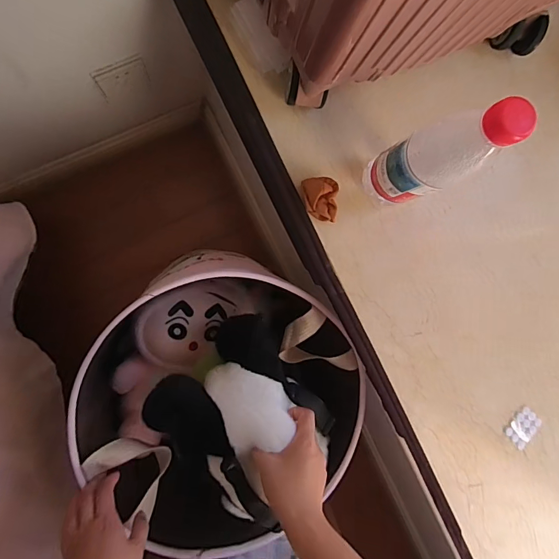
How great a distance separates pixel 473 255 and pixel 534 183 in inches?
5.17

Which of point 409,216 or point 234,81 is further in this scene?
point 409,216

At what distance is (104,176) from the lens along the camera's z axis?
0.924 metres

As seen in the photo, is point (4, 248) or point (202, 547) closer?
point (202, 547)

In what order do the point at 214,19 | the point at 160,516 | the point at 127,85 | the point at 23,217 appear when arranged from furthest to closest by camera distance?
the point at 23,217 → the point at 127,85 → the point at 160,516 → the point at 214,19

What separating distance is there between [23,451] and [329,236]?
0.539 meters

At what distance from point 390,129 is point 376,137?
0.071 feet

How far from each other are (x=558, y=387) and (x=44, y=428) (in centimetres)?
73.4

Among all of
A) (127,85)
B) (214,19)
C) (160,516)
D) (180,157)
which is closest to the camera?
(214,19)

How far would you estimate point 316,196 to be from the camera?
0.437 m

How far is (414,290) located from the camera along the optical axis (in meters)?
0.495

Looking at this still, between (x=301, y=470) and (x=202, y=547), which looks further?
(x=202, y=547)

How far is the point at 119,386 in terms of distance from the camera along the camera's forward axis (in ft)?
2.020

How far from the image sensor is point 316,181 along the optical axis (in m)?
0.438

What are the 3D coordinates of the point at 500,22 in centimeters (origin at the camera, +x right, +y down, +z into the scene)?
(24.6, -28.6, 40.8)

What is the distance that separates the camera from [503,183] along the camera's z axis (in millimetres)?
505

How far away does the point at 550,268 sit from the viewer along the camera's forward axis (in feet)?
1.721

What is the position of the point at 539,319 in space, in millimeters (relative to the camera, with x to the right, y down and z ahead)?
(341, 49, 526)

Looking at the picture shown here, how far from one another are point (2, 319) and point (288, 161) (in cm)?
56.2

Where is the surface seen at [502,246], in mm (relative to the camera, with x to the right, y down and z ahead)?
(292, -46, 513)

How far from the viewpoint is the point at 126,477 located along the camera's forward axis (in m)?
0.533

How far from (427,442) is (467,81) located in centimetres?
45.0

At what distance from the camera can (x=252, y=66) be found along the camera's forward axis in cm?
43.7
